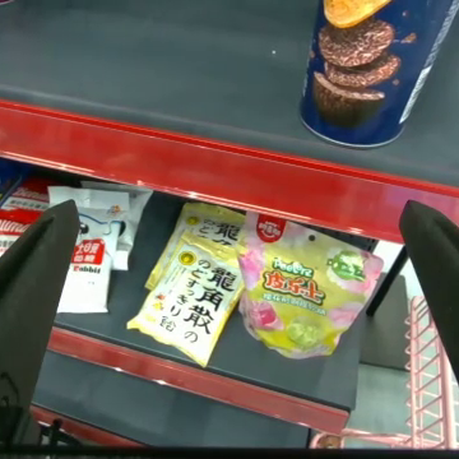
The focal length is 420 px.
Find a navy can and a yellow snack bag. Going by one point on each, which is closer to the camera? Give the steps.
Navy can: at (378, 36), depth: about 20.7 cm
Yellow snack bag: at (182, 318), depth: about 64.8 cm
Comparison: 20.7 < 64.8
Closer: navy can
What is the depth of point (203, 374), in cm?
61.2
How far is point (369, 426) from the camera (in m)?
1.00
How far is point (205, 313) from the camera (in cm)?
65.1
